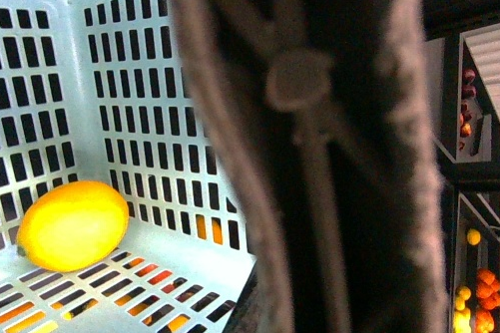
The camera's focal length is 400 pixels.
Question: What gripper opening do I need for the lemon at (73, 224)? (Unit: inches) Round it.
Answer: 3 inches.

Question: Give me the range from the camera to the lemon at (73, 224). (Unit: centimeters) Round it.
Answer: 29 centimeters.

